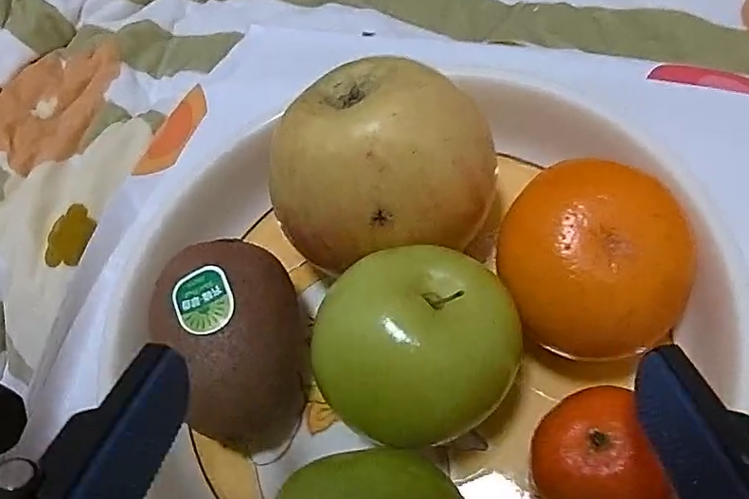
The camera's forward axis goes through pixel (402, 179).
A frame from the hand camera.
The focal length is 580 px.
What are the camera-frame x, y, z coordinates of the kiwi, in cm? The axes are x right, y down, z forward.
-5.0, 4.1, 15.3
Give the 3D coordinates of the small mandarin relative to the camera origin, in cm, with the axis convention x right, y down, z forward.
4.6, 6.3, 12.3
